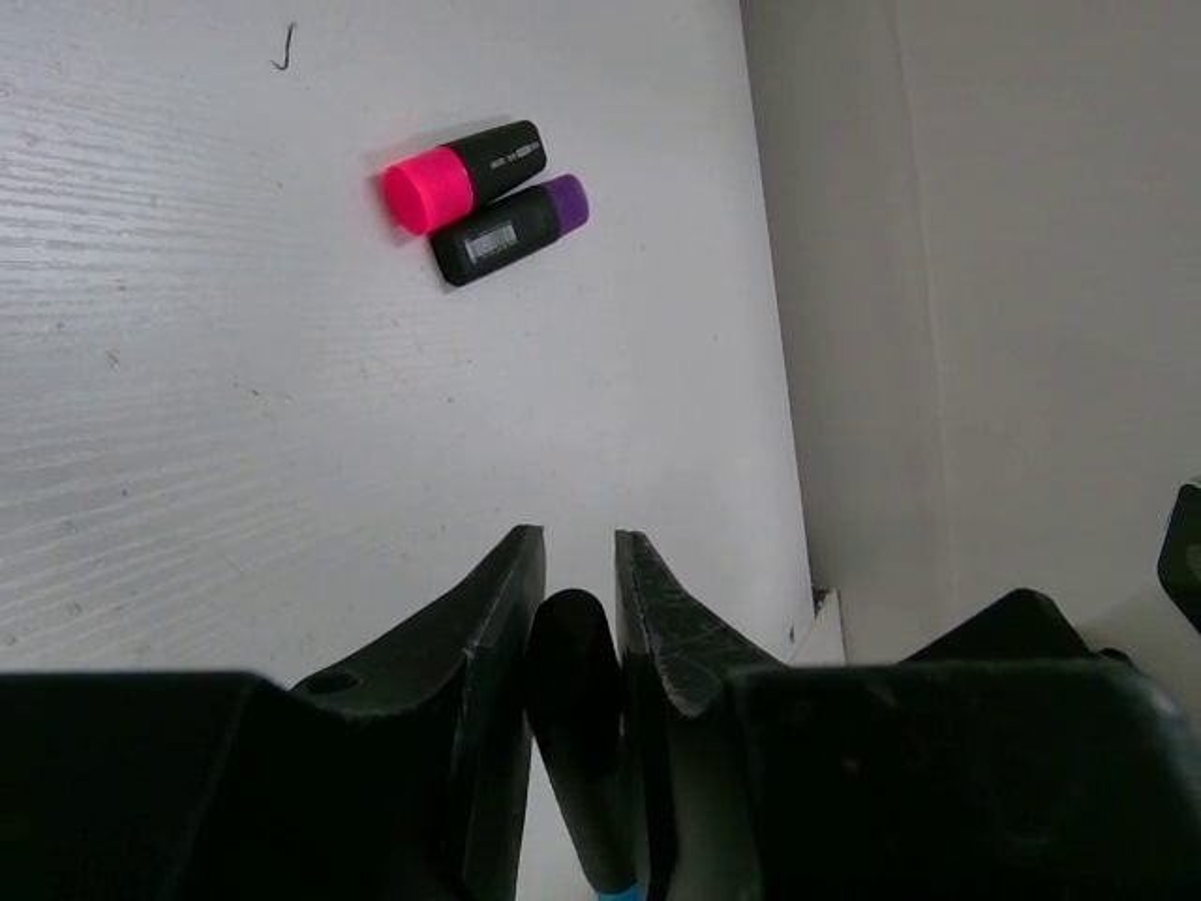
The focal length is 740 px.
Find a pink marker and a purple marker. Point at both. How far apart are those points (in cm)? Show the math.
Pink marker: pixel (460, 175), depth ≈ 28.0 cm
Purple marker: pixel (511, 229), depth ≈ 31.1 cm
Gap in the image plane ≈ 1.9 cm
Depth gap = 31.1 - 28.0 = 3.1 cm
Total distance = √(gap in the image plane² + depth gap²) = √(1.9² + 3.1²) = 3.6 cm
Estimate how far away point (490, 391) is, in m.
0.316
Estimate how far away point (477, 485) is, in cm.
30.5
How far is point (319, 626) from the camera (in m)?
0.233
